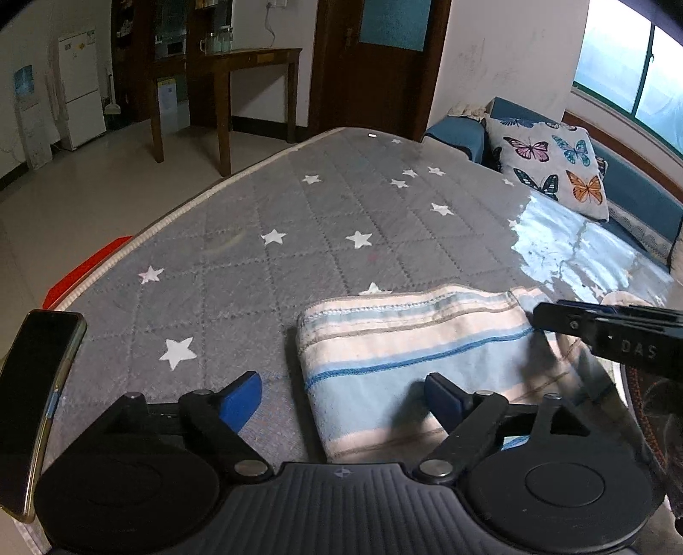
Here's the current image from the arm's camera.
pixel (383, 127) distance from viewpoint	207.6 cm
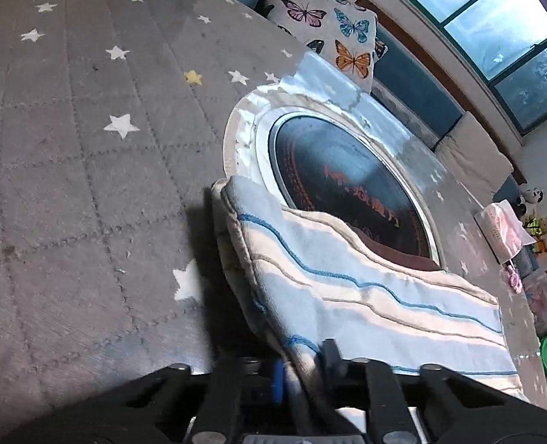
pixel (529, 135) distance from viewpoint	244.1 cm
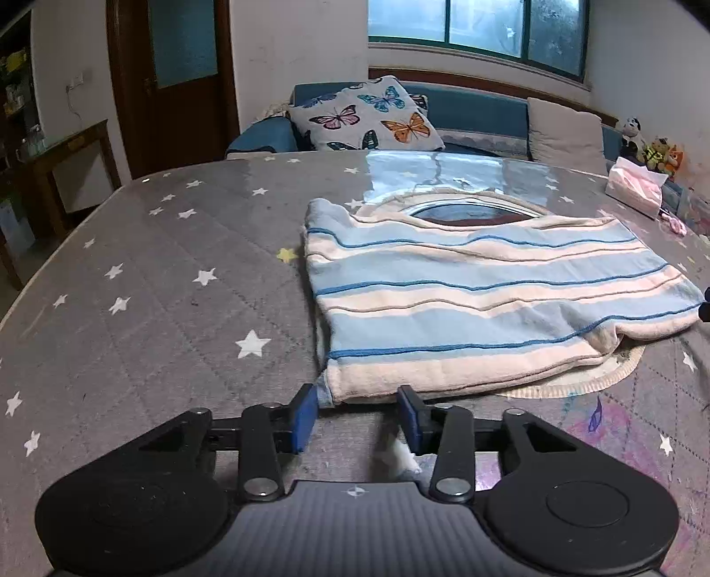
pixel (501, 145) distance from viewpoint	170.0 cm
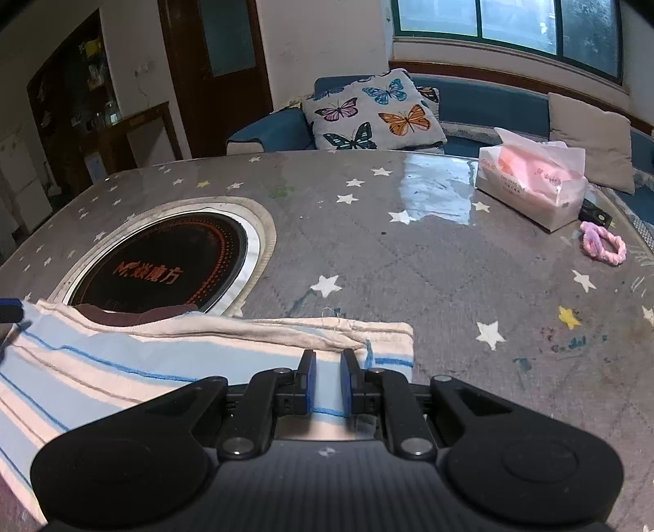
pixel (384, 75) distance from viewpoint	132.9 cm
